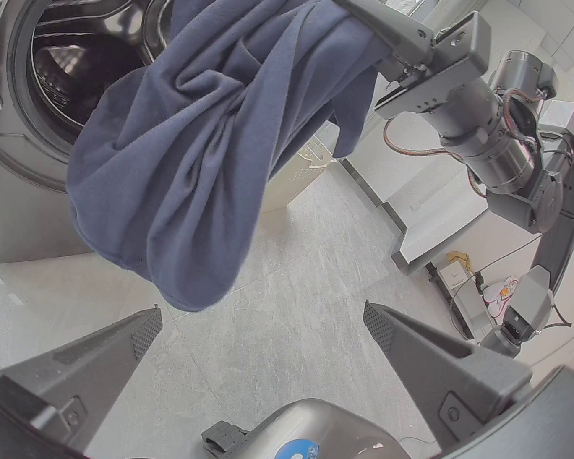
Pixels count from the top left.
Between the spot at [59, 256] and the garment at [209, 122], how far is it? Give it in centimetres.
About 54.5 cm.
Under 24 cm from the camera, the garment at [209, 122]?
Yes.
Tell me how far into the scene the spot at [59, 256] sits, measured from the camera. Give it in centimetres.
About 34.0 cm.
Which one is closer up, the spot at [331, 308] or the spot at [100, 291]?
The spot at [100, 291].
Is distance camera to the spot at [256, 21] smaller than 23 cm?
Yes.
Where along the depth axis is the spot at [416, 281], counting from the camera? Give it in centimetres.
About 191.9 cm.
